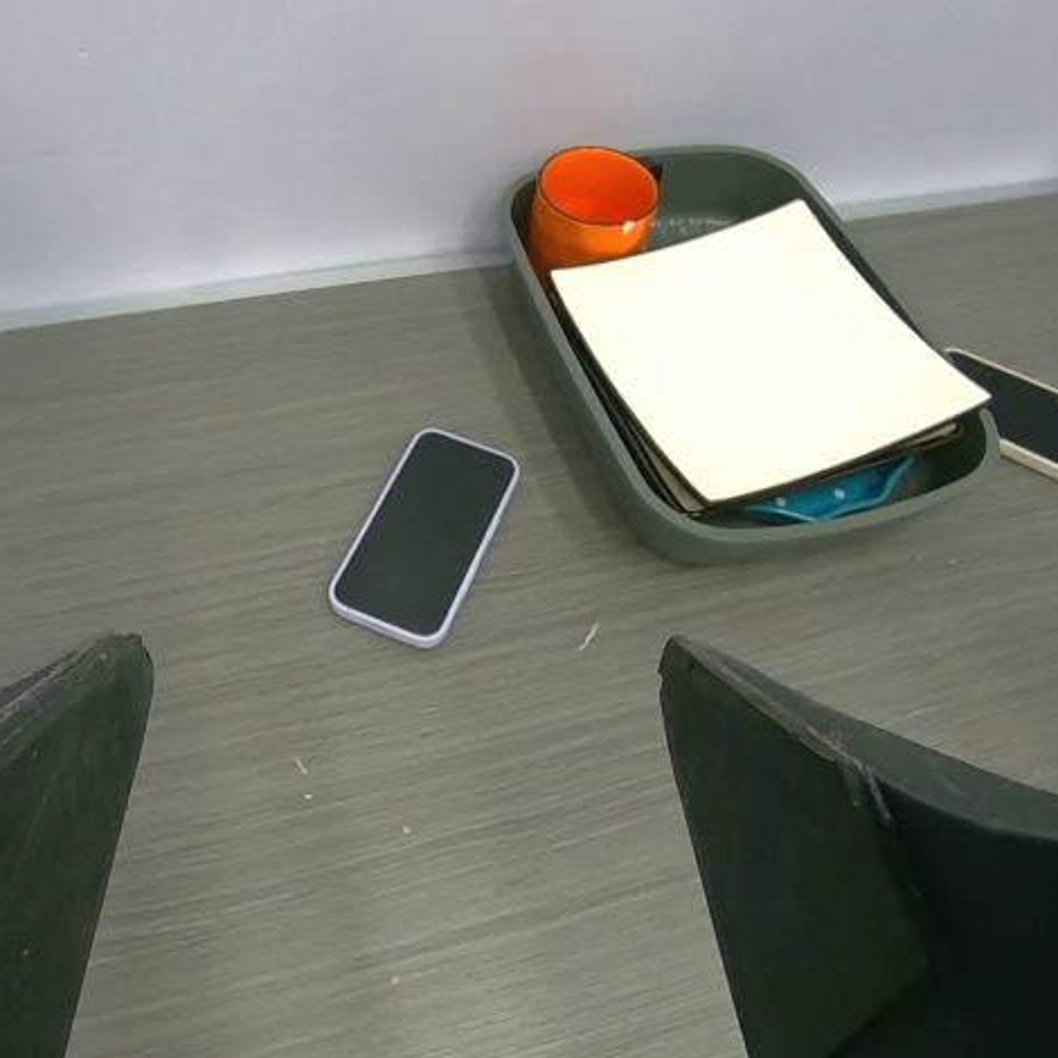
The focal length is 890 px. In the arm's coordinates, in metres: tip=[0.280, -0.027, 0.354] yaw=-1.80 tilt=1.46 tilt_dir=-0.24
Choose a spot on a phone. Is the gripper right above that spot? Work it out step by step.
Phone: pixel (413, 561)
Spot straight below the gripper: (384, 962)
Gap right in the picture ~ 0.015 m
Gap up in the picture ~ 0.223 m
Picture right, in the arm's axes = (cos(yaw), sin(yaw)) = (cos(-1.80), sin(-1.80)) = (-0.227, -0.974)
Picture up, in the arm's axes = (-sin(yaw), cos(yaw)) = (0.974, -0.227)
Move = gap right * picture right + gap up * picture up = 0.015 * (-0.227, -0.974) + 0.223 * (0.974, -0.227) = (0.214, -0.065) m
Target = tip + move = (0.280, -0.027) + (0.214, -0.065) = (0.494, -0.092) m
Length of the move = sqrt(0.214**2 + (-0.065)**2) = 0.224 m
Lined up (within 0.02 m)? 0.224 >= 0.02, so no
